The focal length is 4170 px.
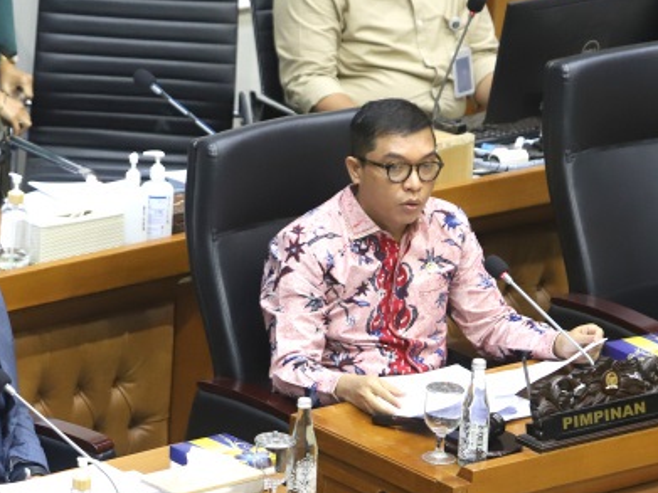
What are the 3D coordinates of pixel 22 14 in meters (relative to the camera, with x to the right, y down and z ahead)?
(-0.86, -0.65, 11.67)

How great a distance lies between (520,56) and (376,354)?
5.46 ft

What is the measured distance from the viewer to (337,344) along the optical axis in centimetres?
744

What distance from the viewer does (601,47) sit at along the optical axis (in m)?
9.29

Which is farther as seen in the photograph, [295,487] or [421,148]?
[421,148]

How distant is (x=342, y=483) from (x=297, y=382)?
59 cm

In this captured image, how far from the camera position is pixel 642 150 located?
332 inches

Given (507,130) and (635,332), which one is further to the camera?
(507,130)

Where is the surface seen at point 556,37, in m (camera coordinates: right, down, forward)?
(0.49, -0.45, 8.98)

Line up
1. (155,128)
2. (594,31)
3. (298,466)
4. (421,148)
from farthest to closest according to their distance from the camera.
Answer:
(155,128)
(594,31)
(421,148)
(298,466)

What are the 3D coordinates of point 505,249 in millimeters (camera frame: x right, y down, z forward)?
(398, 8, 9382)

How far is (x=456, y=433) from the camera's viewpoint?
20.9 feet

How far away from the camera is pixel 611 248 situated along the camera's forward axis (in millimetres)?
8267

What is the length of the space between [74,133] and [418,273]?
350cm

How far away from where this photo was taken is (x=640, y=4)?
30.9 ft

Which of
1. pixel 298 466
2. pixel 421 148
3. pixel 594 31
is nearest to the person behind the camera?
pixel 298 466

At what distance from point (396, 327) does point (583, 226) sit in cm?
83

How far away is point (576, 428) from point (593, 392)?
0.08 m

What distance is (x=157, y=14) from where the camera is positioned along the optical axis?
1078 cm

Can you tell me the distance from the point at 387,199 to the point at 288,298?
0.25 metres

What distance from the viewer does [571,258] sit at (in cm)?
820

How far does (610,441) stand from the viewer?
652 cm

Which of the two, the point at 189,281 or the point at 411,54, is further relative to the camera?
the point at 411,54
